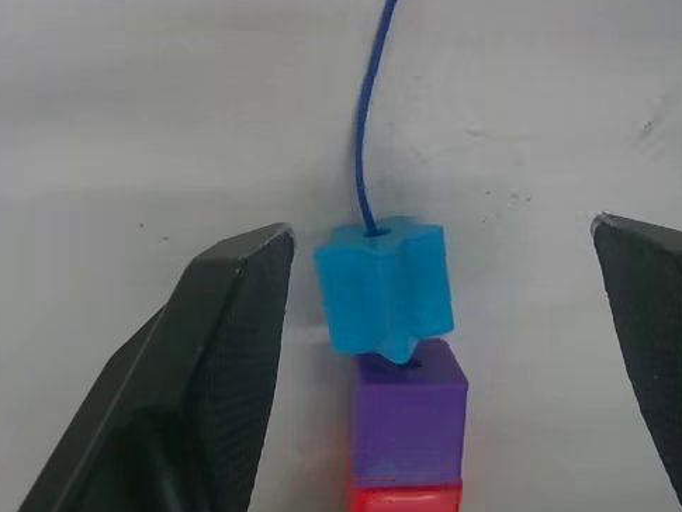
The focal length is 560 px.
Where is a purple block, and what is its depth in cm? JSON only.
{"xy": [409, 405], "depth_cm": 13.8}
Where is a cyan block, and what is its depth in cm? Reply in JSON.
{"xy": [387, 293], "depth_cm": 13.1}
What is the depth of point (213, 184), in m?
0.145
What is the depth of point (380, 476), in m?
0.141
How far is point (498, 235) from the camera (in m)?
0.161
